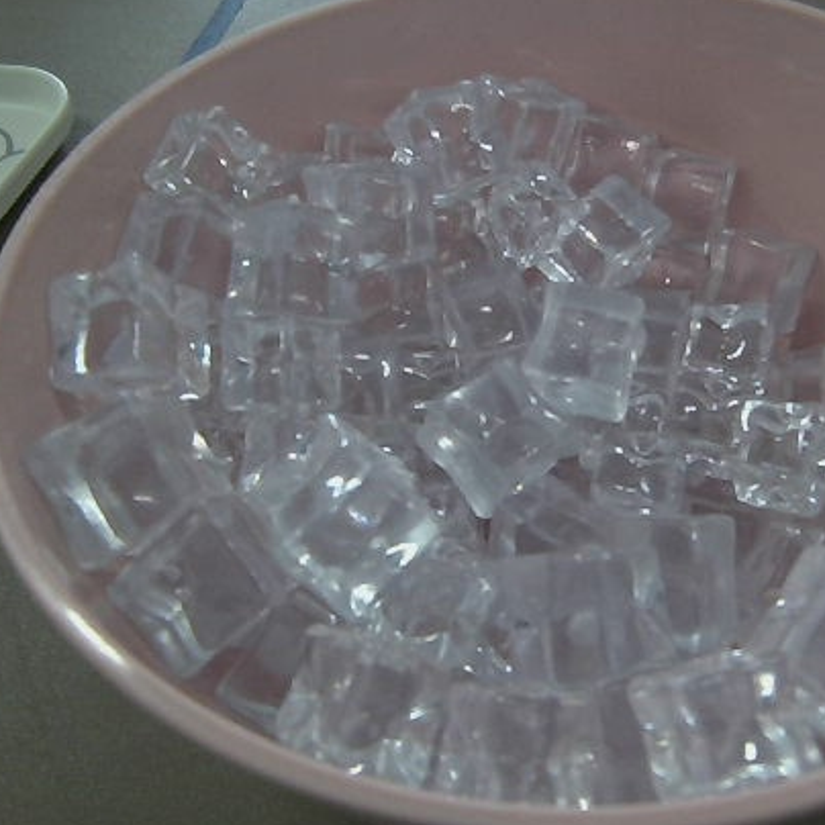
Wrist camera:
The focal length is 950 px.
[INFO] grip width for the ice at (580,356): 2 centimeters
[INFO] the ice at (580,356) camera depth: 20 centimeters
